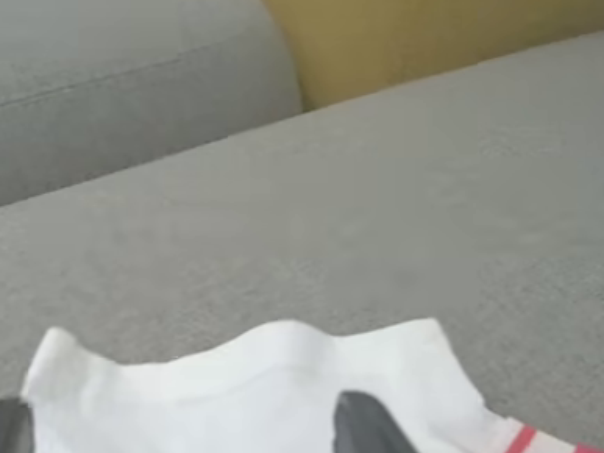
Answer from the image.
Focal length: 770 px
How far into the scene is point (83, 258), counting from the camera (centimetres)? 26.5 centimetres.
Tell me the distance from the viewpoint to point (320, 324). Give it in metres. 0.252 metres.
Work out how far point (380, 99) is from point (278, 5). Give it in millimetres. 218 millimetres.
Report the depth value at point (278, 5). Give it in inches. 24.0 inches.
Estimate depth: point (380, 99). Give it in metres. 0.423 metres.
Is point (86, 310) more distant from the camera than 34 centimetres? No.
